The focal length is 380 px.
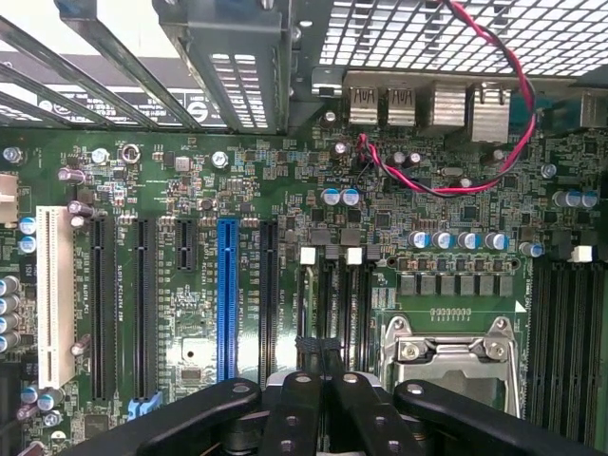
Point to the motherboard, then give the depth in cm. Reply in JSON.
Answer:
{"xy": [190, 191], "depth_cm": 18.6}

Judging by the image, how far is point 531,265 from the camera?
198mm

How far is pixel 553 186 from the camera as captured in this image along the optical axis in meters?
0.197

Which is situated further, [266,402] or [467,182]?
[467,182]

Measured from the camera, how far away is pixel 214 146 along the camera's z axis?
0.186 metres

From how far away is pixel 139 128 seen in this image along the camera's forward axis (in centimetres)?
18.1

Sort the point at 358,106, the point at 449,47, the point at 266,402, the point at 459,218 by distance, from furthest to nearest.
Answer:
the point at 459,218
the point at 358,106
the point at 449,47
the point at 266,402

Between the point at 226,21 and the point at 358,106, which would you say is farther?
the point at 358,106

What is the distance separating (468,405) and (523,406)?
0.469 feet

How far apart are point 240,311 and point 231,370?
2.9 centimetres

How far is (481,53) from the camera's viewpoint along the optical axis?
135 mm

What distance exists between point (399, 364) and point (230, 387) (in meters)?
0.117

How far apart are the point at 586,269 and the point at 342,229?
13.2 cm

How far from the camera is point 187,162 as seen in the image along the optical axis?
0.603 feet

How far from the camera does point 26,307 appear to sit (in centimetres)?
18.4

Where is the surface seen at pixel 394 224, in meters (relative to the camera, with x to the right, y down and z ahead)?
(0.047, -0.004, 0.193)

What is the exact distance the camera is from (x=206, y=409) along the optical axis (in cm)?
8.8

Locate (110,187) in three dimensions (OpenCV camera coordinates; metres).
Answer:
(-0.095, -0.022, 0.184)
